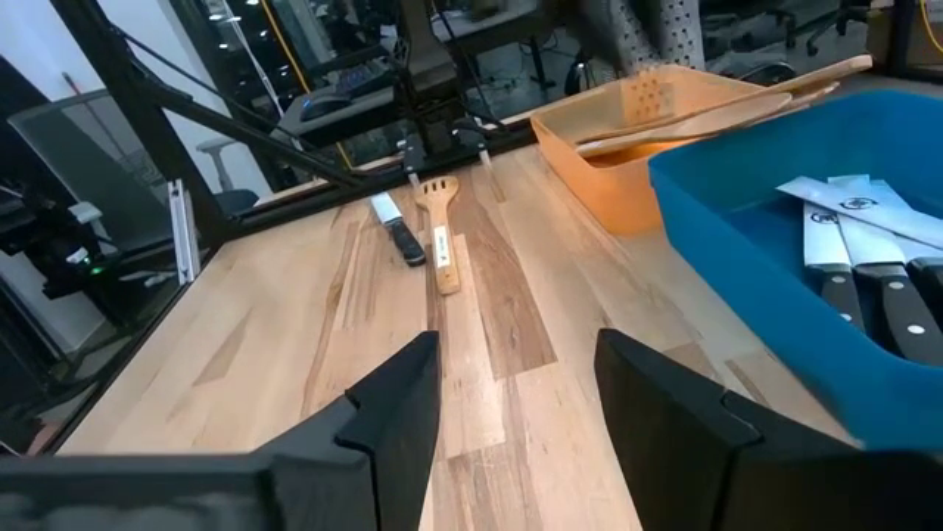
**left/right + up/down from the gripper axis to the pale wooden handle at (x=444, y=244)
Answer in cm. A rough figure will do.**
5 cm to the left, 10 cm down

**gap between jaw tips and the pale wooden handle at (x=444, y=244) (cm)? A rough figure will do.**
Roughly 38 cm

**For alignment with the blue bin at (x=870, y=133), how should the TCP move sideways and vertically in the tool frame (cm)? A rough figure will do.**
29 cm to the right, 2 cm up

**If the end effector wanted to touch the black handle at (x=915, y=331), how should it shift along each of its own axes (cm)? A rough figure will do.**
20 cm to the right, 6 cm down, 11 cm forward

